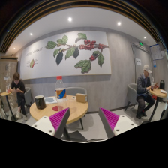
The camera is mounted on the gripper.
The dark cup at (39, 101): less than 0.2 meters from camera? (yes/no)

no

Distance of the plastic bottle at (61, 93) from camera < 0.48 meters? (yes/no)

yes

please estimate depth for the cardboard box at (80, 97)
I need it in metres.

about 0.60 meters

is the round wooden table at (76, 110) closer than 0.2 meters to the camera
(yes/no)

no

